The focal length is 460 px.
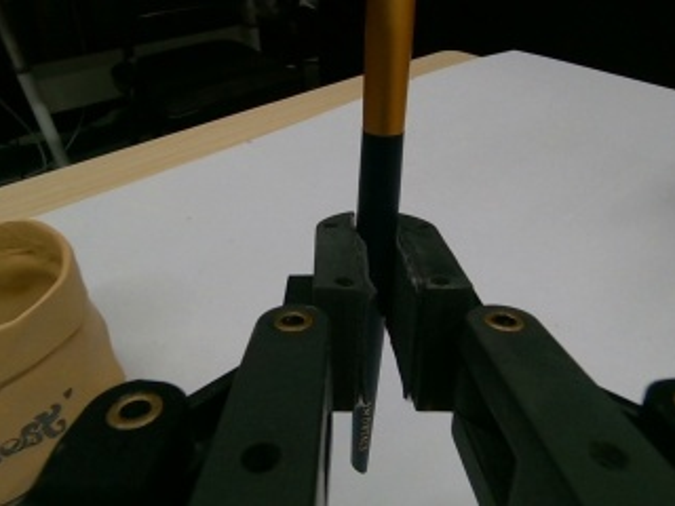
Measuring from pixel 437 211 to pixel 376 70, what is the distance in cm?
23.3

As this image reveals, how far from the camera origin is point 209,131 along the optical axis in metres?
0.448

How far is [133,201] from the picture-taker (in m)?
0.322

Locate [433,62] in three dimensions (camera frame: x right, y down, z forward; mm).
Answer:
(127, -253, 605)

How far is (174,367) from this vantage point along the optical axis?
214 mm

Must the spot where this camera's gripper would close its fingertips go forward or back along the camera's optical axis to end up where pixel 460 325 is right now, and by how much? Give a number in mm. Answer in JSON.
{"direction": "back", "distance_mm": 34}

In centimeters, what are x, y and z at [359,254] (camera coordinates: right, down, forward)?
(0.4, 0.0, 8.8)

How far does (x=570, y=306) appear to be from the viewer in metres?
0.240

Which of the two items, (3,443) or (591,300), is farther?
(591,300)

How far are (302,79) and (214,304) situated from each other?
1064mm

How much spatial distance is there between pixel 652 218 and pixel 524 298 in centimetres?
13.1

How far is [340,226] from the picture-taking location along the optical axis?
99 mm

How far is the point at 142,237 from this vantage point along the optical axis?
29.1cm

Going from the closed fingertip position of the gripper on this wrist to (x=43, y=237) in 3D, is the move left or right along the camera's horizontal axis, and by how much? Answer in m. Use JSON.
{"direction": "left", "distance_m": 0.121}

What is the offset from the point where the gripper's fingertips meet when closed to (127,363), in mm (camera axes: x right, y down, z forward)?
(-110, 50, 104)

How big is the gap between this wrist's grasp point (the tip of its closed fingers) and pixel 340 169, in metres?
0.250

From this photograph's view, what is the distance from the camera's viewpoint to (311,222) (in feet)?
0.986

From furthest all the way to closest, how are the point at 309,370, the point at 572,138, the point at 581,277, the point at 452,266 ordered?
the point at 572,138 > the point at 581,277 > the point at 452,266 > the point at 309,370

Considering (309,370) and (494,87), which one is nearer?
(309,370)

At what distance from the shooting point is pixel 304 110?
1.575 ft

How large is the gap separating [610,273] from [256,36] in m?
1.650

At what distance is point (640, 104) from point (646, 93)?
0.036 meters

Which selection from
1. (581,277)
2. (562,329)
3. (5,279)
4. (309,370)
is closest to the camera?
(309,370)

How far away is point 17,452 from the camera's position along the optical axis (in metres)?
0.154

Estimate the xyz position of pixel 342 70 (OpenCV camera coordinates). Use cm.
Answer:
(1.7, -58.6, 146.7)

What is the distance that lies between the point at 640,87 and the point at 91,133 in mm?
1855

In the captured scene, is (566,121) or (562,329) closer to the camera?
(562,329)
